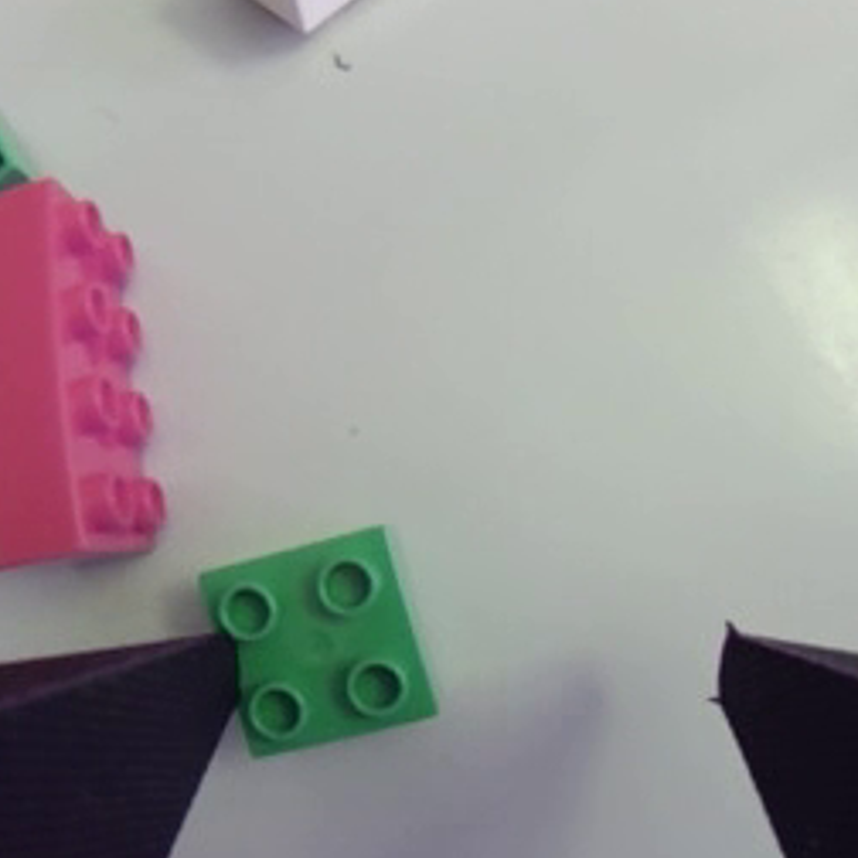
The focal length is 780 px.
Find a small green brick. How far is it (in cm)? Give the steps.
Position in the image: (311, 638)
Endpoints: (291, 551), (345, 737)
Apparent size = √((345 - 291)² + (737 - 551)²) = 194 px
Physical size ≈ 3.0 cm
Depth = focal length × physical size / apparent size = 780 × 3.0 / 194 = 12.1 cm
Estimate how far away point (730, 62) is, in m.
0.15
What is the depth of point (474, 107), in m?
0.14
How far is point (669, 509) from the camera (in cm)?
13.8
